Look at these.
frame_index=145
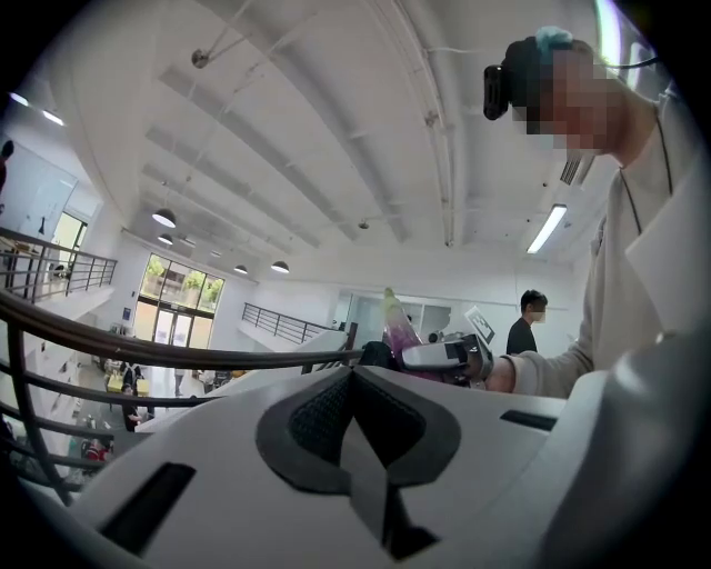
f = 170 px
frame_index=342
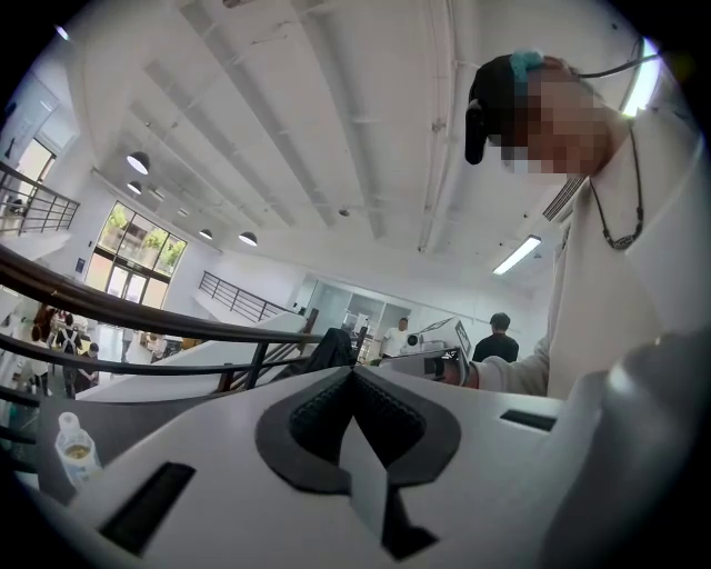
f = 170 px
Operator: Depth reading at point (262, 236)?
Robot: 5.56 metres
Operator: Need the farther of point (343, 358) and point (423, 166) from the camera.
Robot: point (423, 166)
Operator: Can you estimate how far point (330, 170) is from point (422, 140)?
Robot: 1.75 metres
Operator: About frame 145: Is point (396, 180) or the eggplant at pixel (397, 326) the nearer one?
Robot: the eggplant at pixel (397, 326)
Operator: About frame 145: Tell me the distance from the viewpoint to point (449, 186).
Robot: 1.92 metres
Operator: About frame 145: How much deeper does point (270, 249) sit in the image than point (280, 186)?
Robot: 2.80 metres
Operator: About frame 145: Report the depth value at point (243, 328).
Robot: 6.14 metres
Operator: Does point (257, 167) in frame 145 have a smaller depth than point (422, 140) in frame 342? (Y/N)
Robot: N
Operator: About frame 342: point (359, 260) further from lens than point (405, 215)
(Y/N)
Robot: Y
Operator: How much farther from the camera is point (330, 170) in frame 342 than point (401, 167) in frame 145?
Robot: 0.60 metres
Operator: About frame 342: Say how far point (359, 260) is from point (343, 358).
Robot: 3.31 metres
